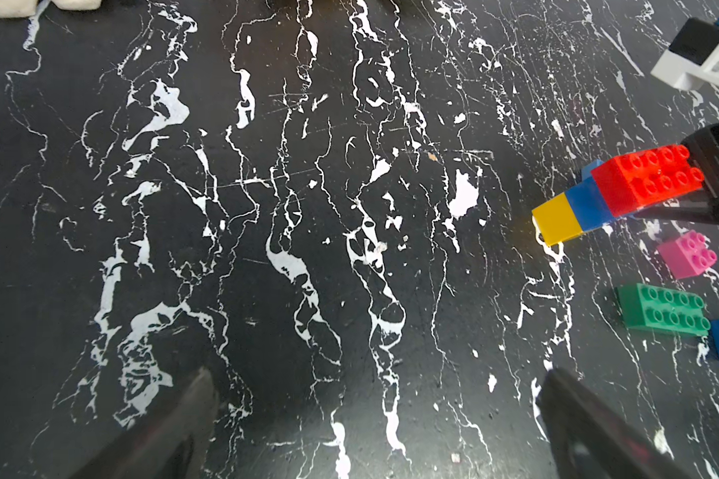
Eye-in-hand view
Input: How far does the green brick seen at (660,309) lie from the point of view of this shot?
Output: 27.2 cm
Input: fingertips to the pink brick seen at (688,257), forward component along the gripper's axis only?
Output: 18.3 cm
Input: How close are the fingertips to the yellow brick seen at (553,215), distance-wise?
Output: 23.2 cm
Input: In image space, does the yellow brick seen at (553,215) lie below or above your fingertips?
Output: above
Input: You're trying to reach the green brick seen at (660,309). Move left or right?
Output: right
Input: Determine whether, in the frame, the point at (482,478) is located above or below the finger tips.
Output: below
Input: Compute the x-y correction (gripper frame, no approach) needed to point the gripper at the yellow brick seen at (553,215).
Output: 14.2 cm to the right, 4.9 cm down
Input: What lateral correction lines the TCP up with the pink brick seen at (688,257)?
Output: 27.5 cm to the right
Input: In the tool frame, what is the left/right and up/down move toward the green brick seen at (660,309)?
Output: 22.6 cm to the right, 11.1 cm down
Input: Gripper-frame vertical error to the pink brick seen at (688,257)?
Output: 9.4 cm down
